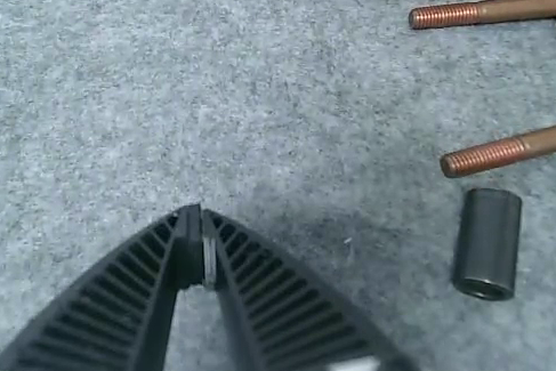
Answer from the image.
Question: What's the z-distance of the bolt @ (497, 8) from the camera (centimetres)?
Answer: 22.3 centimetres.

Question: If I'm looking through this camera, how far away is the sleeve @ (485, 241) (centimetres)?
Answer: 16.7 centimetres.

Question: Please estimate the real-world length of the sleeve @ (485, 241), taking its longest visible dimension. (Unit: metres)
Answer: 0.036 metres.

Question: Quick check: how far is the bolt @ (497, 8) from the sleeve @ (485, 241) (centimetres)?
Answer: 11.0 centimetres.

